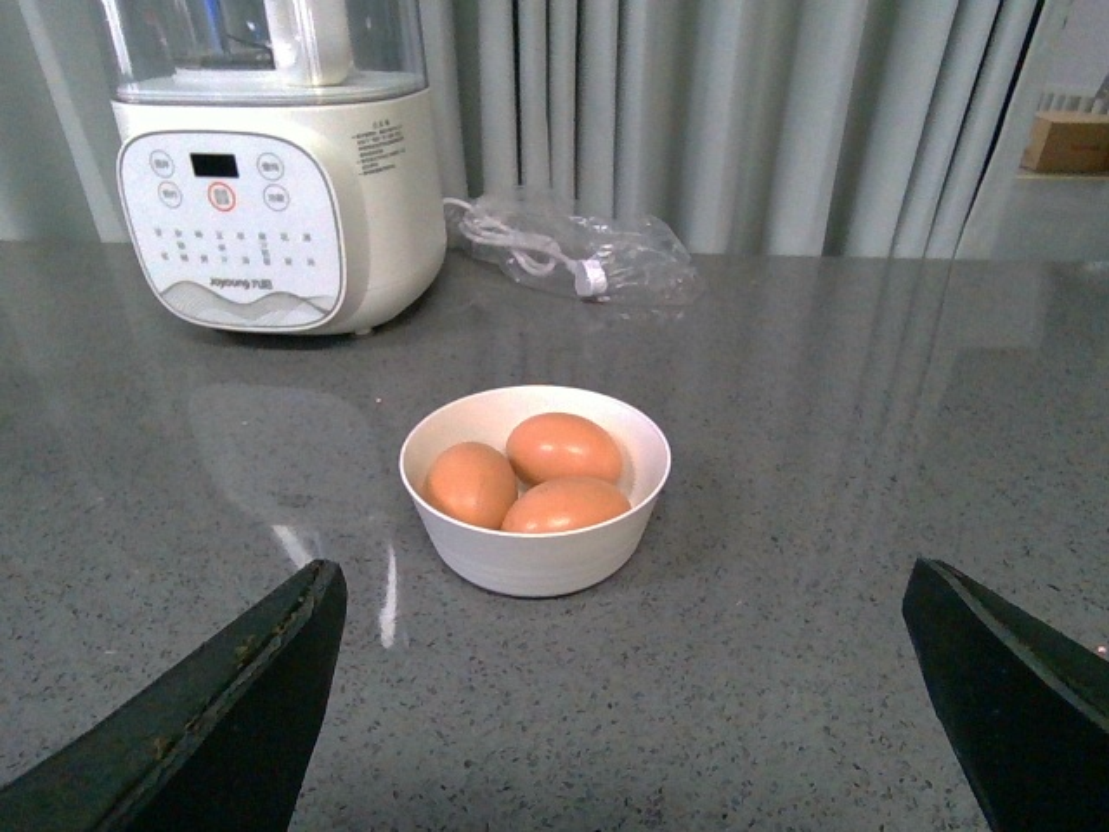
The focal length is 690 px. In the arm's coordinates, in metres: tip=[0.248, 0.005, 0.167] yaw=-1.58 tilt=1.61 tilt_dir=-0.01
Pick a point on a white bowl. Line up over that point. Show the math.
White bowl: at (503, 562)
Spot straight below the gripper: below the image
Gap right in the image ≈ -0.031 m
Gap up in the image ≈ 0.134 m
Image right, in the arm's axes = (cos(yaw), sin(yaw)) = (cos(-1.58), sin(-1.58)) = (-0.009, -1.000)
Image up, in the arm's axes = (-sin(yaw), cos(yaw)) = (1.000, -0.009)
Move = gap right · image right + gap up · image up = -0.031 · (-0.009, -1.000) + 0.134 · (1.000, -0.009) = (0.134, 0.030) m
New position = tip + move = (0.248, 0.005) + (0.134, 0.030) = (0.382, 0.035) m
Distance to move = √(0.134² + 0.030²) = 0.137 m
Lined up before moving (within 0.02 m)? 0.137 ≥ 0.02, so no
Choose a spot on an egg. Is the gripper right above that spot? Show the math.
Egg: at (564, 503)
Spot straight below the gripper: below the image
Gap right in the image ≈ -0.007 m
Gap up in the image ≈ 0.150 m
Image right, in the arm's axes = (cos(yaw), sin(yaw)) = (cos(-1.58), sin(-1.58)) = (-0.009, -1.000)
Image up, in the arm's axes = (-sin(yaw), cos(yaw)) = (1.000, -0.009)
Move = gap right · image right + gap up · image up = -0.007 · (-0.009, -1.000) + 0.150 · (1.000, -0.009) = (0.150, 0.006) m
New position = tip + move = (0.248, 0.005) + (0.150, 0.006) = (0.398, 0.011) m
Distance to move = √(0.150² + 0.006²) = 0.150 m
Lined up (within 0.02 m)? 0.150 ≥ 0.02, so no
